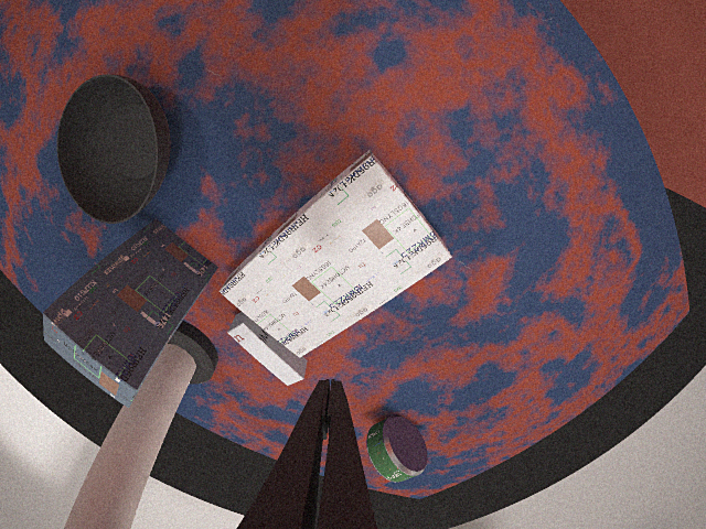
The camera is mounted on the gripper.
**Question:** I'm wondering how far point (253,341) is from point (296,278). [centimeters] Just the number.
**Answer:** 8.5

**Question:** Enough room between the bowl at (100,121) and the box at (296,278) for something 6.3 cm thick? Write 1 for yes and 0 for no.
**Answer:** 1

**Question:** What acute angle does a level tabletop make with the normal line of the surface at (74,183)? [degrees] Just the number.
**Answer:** 7

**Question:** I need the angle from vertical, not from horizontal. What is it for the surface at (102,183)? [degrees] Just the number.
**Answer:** 38

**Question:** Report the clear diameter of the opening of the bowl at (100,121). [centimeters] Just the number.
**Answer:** 11.1

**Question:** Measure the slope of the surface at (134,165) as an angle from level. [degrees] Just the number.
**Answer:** 0

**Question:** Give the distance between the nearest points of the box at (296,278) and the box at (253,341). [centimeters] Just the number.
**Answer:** 1.2

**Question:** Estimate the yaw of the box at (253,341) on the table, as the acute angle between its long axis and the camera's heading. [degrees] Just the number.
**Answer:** 35

